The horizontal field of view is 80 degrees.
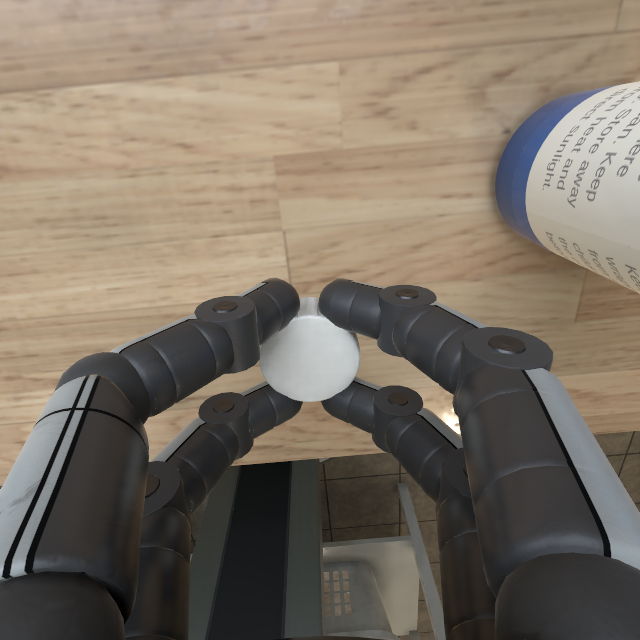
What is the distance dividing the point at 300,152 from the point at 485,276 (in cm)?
14.0

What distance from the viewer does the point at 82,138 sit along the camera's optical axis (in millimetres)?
208

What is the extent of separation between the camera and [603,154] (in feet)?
0.46

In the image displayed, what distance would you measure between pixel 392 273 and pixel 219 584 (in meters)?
0.79

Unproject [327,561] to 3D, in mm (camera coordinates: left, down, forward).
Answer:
(-28, 901, 1429)

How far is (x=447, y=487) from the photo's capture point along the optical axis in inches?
3.76

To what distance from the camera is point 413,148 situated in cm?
21.5

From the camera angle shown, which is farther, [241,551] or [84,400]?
[241,551]

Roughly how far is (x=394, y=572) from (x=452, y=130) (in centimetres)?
166.9

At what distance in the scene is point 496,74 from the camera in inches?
7.91

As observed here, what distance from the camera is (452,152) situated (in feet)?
0.71

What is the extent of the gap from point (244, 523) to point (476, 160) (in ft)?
2.95

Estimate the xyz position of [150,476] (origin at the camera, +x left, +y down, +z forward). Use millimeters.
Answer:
(43, 40, 98)

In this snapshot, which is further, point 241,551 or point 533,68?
point 241,551

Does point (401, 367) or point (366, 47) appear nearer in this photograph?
point (366, 47)

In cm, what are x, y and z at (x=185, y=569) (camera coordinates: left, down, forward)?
(2.9, 5.4, 8.3)

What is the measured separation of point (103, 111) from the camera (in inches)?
7.99

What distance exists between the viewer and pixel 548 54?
198 millimetres

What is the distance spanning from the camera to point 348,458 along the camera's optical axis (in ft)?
5.07

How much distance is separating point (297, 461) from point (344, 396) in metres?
0.97

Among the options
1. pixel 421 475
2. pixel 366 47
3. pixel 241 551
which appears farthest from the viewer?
pixel 241 551

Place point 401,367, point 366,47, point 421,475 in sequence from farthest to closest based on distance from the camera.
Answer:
point 401,367
point 366,47
point 421,475

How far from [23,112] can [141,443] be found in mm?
226
